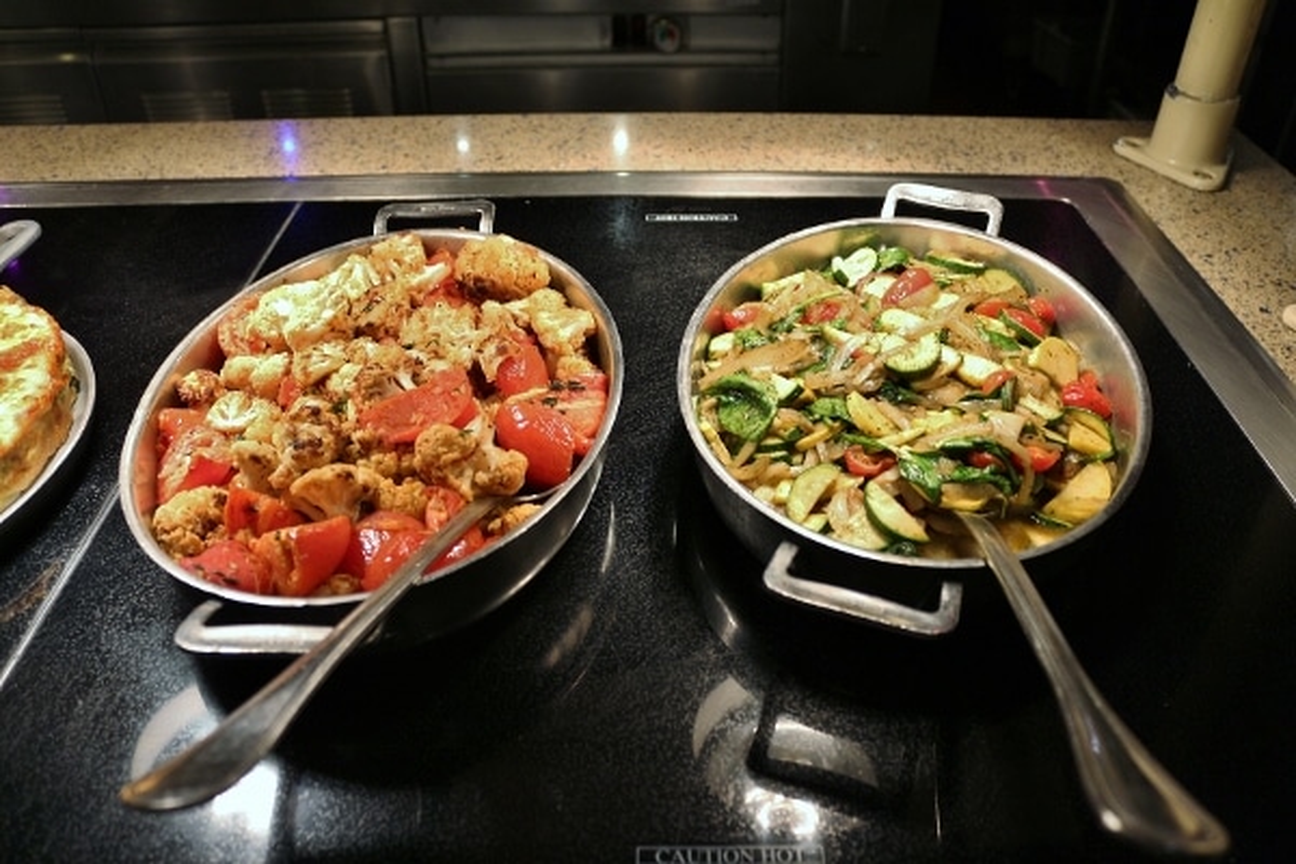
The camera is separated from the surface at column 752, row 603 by 83 cm.
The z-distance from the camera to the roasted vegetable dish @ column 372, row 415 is 85 cm.
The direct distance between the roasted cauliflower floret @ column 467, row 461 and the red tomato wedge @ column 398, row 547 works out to 7 cm.
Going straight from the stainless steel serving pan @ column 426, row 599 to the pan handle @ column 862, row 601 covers 25 cm.
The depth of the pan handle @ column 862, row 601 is 71 cm.
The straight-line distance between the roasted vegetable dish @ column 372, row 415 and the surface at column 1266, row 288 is 76 cm.
